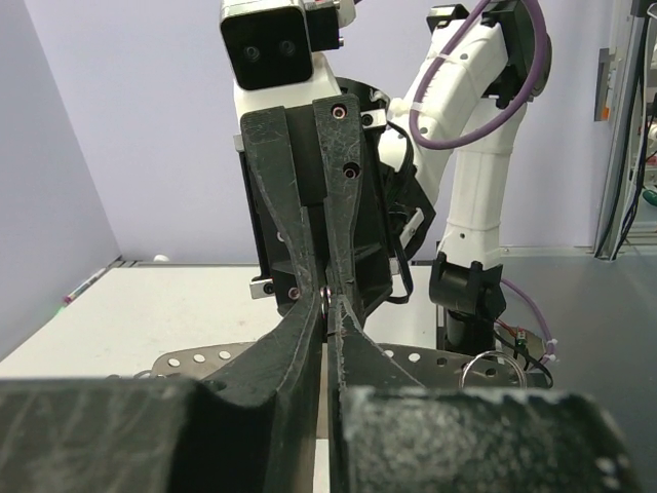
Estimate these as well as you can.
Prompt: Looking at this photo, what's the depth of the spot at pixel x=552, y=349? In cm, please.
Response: 59.0 centimetres

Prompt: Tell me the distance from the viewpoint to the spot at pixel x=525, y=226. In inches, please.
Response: 32.6 inches

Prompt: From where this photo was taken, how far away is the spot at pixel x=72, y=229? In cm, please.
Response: 94.5 centimetres

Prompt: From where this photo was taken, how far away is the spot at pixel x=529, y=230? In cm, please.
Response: 83.1 centimetres

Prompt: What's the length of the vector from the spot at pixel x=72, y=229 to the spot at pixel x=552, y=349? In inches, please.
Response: 36.7 inches

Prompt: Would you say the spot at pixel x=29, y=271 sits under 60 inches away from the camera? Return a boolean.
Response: true

